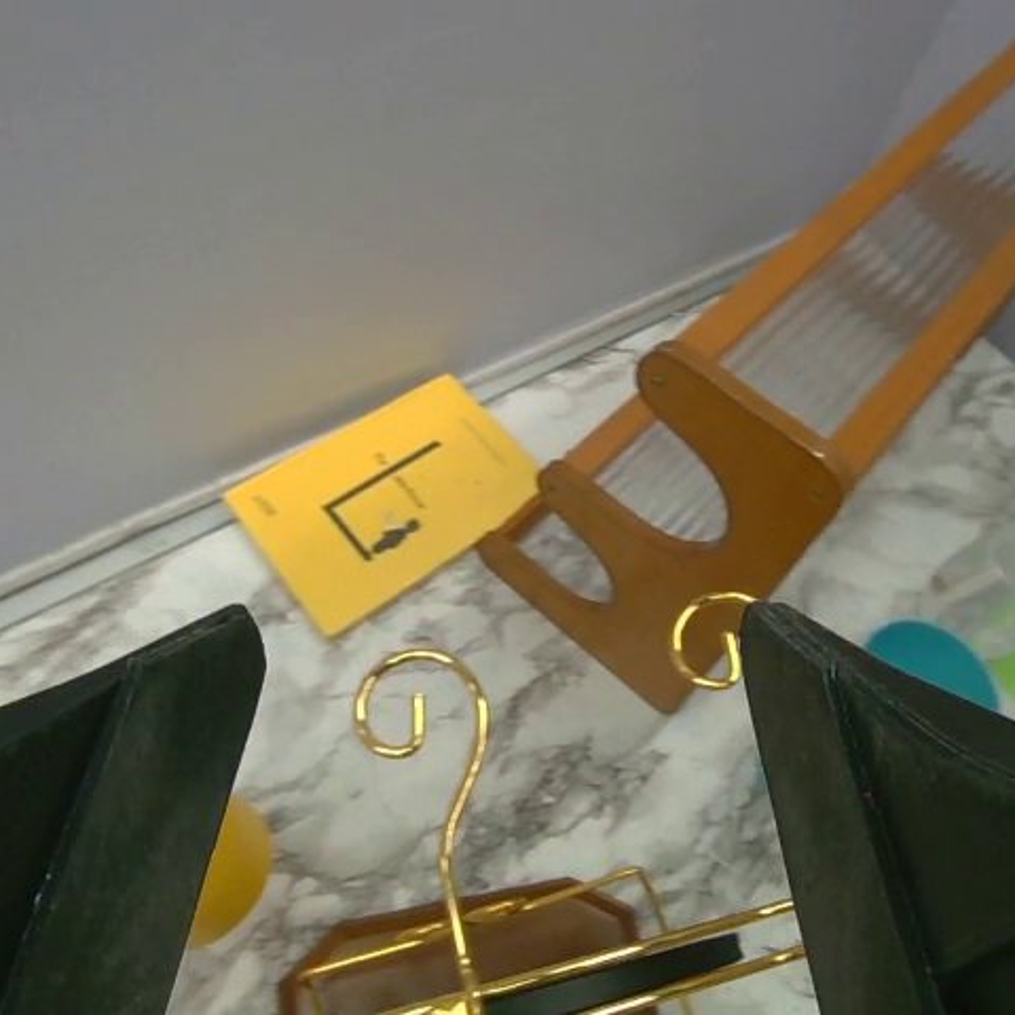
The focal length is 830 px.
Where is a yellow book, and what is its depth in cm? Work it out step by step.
Pixel: (375, 506)
Edge pixels: (276, 568), (496, 421)
Apparent size = sqrt((496 - 276)**2 + (568 - 421)**2) = 265 px
Real size ~ 21.4 cm
Depth = focal length * real size / apparent size = 830 * 21.4 / 265 = 67.0 cm
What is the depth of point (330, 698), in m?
0.575
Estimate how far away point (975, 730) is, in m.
0.087
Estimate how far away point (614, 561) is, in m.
0.503
